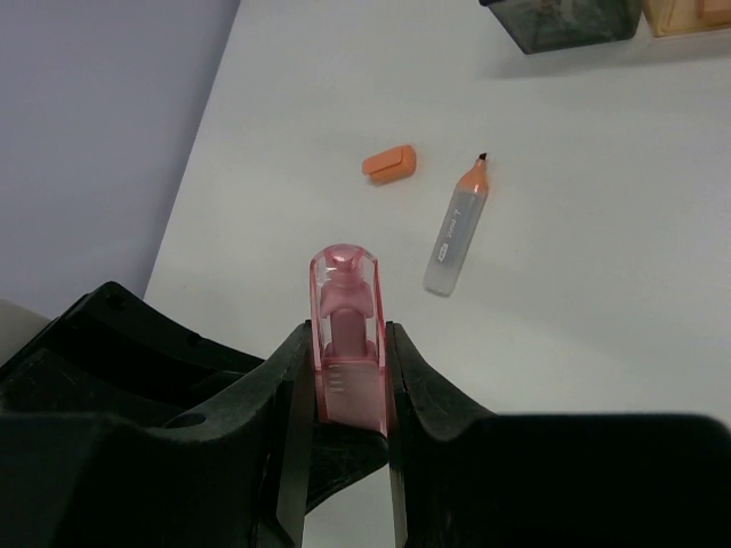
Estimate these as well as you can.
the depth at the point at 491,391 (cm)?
around 29.0 centimetres
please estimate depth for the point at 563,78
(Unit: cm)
around 29.8 centimetres
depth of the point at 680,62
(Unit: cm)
around 25.4 centimetres
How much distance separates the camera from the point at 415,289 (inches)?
around 13.5 inches
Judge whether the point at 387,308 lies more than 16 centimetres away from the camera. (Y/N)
Y
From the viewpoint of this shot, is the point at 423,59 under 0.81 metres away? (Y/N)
Y
